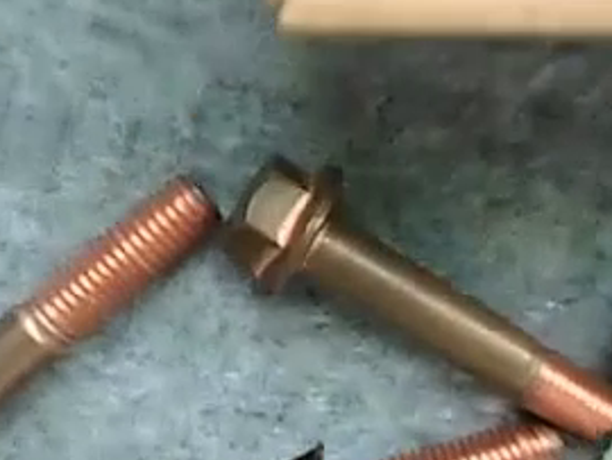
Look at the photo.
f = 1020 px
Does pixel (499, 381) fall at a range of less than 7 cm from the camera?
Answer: no
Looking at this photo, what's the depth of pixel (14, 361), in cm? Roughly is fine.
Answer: Approximately 14 cm.
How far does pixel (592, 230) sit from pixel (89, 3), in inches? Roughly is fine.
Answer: Approximately 3 in.
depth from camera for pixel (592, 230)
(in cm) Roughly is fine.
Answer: About 15 cm.
